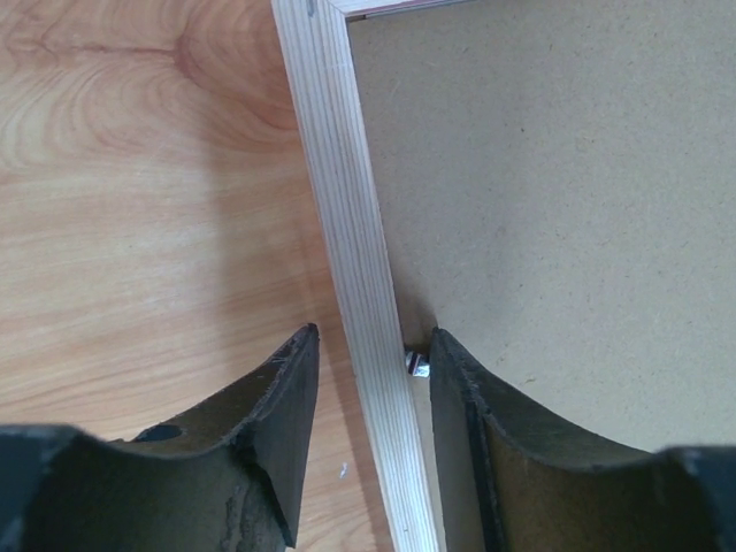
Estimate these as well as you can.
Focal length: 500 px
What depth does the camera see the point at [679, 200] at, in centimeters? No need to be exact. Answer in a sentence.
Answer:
It's about 15 centimeters away.
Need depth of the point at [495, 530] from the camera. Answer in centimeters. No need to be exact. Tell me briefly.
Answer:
About 7 centimeters from the camera.
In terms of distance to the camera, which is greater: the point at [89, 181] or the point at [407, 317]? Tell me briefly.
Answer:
Farther: the point at [407, 317]
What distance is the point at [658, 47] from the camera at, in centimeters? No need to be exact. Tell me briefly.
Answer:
Somewhere near 13 centimeters.
